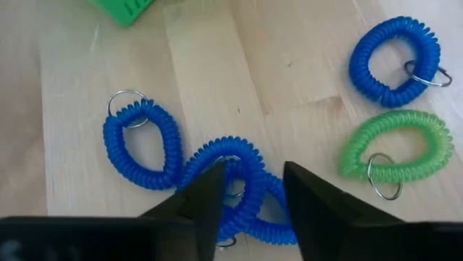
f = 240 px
**Question:** left or right: the light green coil at (417, 170) position relative to gripper in the image? Format: JSON
**Answer:** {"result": "right"}

**Question:** Which way must the light green coil at (417, 170) move to reach the green tray at (124, 10), left or right? Format: JSON
**Answer:** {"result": "left"}

**Question:** Which vertical image direction should the gripper follow to keep its distance from the green tray at (124, 10)? Format: JSON
**Answer:** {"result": "down"}

**Question:** Direction in the image for moving the green tray at (124, 10) to the light green coil at (417, 170)? Answer up or down. Format: JSON
**Answer:** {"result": "down"}

